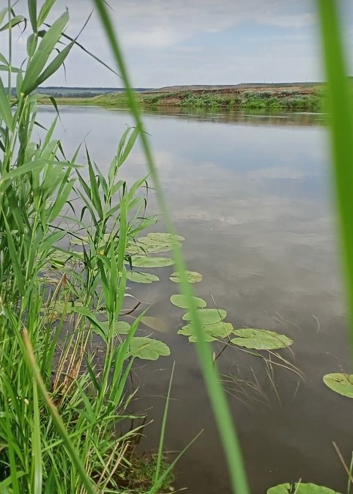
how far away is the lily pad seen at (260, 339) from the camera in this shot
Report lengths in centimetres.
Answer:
291.5 centimetres
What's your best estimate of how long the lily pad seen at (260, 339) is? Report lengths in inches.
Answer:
10.2 inches
